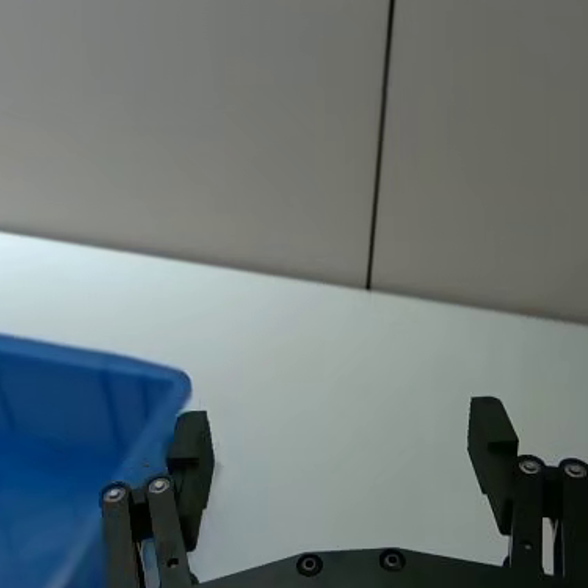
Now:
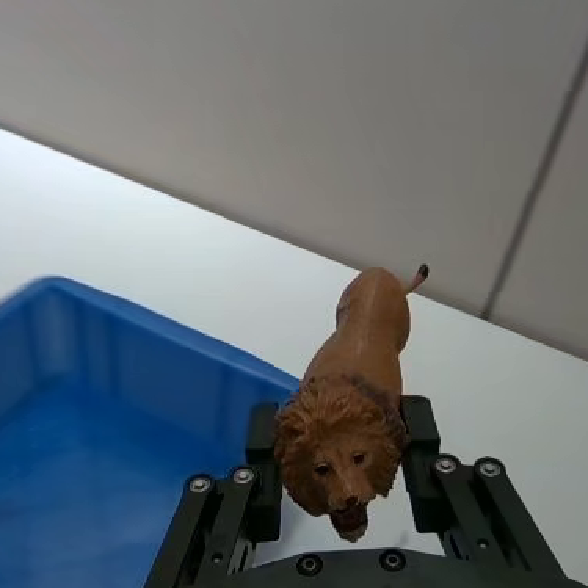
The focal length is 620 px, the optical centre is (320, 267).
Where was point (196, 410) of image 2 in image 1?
[89, 422]
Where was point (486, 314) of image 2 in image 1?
[369, 285]
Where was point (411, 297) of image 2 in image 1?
[294, 284]
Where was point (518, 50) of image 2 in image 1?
[330, 40]
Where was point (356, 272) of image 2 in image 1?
[242, 273]
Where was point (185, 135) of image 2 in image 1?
[55, 180]
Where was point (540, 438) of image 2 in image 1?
[425, 382]
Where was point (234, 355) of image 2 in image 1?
[109, 360]
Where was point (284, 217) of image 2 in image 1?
[166, 238]
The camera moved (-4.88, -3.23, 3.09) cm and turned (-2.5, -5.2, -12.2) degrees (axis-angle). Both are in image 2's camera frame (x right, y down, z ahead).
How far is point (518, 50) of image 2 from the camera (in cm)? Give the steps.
In image 1: (330, 40)
Lens distortion: small
Corrected for the turn = (330, 40) rotated by (2.5, 5.2, 12.2) degrees = (439, 20)
Parallax in x = 439 - 518 = -79 px
Pixels from centre = 439 - 320 = 119 px
Depth = (focal length × move right - pixels from centre × move ahead) / parallax = (620 × (-4.88) - 119 × 3.09) / (-79) = (-3025.6 - 367.71) / (-79) = -3393.31 / (-79) = 43.0 cm
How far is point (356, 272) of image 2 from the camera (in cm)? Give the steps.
In image 1: (242, 273)
Lens distortion: small
Corrected for the turn = (242, 273) rotated by (2.5, 5.2, 12.2) degrees = (302, 236)
Parallax in x = 302 - 356 = -54 px
Pixels from centre = 302 - 320 = -18 px
Depth = (focal length × move right - pixels from centre × move ahead) / parallax = (620 × (-4.88) - (-18) × 3.09) / (-54) = (-3025.6 - (-55.62)) / (-54) = -2969.98 / (-54) = 55.0 cm
